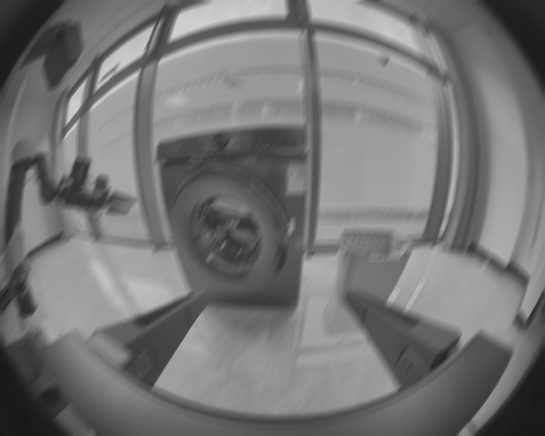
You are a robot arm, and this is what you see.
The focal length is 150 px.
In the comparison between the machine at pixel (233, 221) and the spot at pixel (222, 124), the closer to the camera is the machine at pixel (233, 221).
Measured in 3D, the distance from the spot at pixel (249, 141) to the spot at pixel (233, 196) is nineteen centimetres.
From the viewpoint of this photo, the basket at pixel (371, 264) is fifty-nine centimetres away.
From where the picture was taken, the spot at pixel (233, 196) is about forty-five centimetres away.
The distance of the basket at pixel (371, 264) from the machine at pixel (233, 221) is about sixty-five centimetres.
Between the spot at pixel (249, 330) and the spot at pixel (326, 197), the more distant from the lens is the spot at pixel (326, 197).
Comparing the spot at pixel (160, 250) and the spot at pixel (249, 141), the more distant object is the spot at pixel (160, 250).
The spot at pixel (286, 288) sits sixty-four centimetres from the camera.
